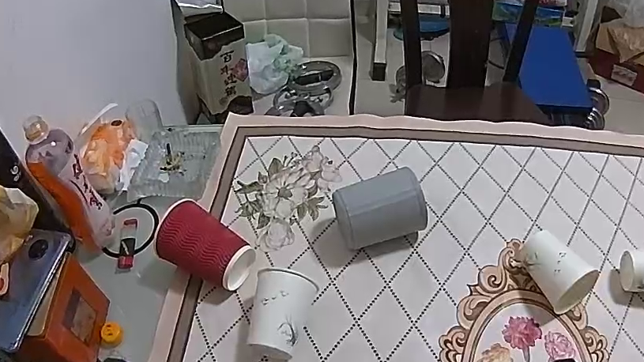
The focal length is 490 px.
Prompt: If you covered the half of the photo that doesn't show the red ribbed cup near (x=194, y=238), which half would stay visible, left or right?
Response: left

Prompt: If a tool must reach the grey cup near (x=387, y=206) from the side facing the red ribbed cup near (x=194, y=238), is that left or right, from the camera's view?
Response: left

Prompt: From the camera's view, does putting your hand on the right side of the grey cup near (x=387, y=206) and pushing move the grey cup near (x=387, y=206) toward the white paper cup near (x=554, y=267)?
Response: no

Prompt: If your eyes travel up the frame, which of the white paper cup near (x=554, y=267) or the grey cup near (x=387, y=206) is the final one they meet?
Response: the grey cup

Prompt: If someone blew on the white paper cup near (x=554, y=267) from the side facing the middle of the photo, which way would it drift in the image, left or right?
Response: right

